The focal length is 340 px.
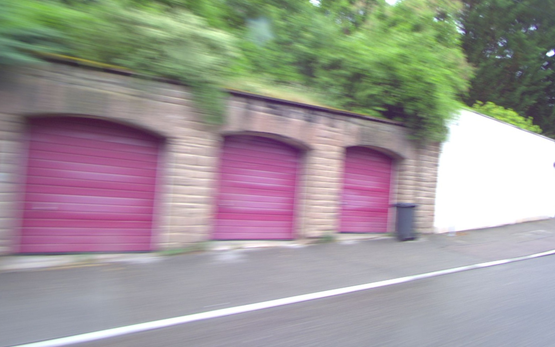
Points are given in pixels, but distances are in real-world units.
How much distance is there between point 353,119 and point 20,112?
21.4 ft

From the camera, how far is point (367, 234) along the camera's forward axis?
861 cm

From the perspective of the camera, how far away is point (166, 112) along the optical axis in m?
6.26

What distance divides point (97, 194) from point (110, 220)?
1.61ft

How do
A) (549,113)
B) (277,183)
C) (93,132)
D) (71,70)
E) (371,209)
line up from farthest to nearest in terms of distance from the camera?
(549,113) > (371,209) > (277,183) > (93,132) > (71,70)

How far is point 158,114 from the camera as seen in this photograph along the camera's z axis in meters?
6.17

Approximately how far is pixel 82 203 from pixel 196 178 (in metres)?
1.96

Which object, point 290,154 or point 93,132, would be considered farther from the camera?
point 290,154

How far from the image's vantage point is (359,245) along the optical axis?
735cm

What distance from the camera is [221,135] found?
23.7 ft

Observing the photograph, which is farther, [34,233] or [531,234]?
[531,234]

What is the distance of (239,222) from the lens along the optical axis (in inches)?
293

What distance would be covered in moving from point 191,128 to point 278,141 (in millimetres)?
2156

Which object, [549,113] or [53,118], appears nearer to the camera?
[53,118]

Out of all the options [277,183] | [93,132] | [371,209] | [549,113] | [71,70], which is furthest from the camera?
[549,113]

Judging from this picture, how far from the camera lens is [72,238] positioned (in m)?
5.96

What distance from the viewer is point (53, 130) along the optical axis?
19.0ft

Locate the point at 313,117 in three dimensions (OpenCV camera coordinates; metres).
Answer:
(0.83, -1.21, 7.81)

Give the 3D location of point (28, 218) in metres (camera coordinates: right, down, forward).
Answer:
(-4.02, 0.70, 5.64)

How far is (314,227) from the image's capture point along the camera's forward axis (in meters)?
7.83

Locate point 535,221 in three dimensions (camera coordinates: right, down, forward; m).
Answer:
(9.17, 1.62, 11.89)

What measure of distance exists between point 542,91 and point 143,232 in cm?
1826

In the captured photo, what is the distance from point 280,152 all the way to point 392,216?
3.31 metres
